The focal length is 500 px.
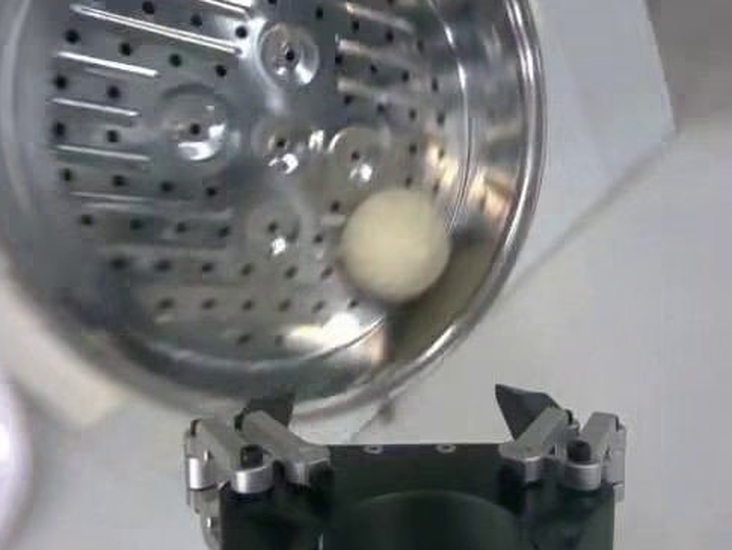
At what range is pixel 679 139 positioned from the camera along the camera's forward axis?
0.673 m

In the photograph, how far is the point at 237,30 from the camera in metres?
0.288

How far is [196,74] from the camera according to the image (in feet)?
0.930

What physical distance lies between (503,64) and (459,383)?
328mm

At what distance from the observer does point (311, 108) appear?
317 millimetres

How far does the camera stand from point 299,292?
0.344 metres

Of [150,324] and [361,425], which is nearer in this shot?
[150,324]

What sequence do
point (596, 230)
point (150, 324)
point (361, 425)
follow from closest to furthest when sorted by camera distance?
point (150, 324), point (361, 425), point (596, 230)

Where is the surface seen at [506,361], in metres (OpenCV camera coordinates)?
(0.147, 0.091, 0.520)

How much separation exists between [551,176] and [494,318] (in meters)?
0.183

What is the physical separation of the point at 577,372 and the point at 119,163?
16.20 inches

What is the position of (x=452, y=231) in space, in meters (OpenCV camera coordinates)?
(0.061, -0.030, 0.354)

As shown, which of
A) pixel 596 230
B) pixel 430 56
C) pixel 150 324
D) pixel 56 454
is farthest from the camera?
pixel 596 230

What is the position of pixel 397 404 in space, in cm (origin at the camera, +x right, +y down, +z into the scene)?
(3.5, 14.2, 55.0)

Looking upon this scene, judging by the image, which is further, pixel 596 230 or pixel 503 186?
pixel 596 230

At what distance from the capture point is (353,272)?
34.3 centimetres

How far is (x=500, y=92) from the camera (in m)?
0.332

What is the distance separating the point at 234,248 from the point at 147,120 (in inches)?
3.47

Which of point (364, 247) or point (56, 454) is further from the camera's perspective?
point (56, 454)

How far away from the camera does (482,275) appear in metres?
0.318

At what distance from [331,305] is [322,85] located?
0.146 metres

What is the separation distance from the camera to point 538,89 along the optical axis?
12.24 inches

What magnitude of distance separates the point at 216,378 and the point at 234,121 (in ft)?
0.500
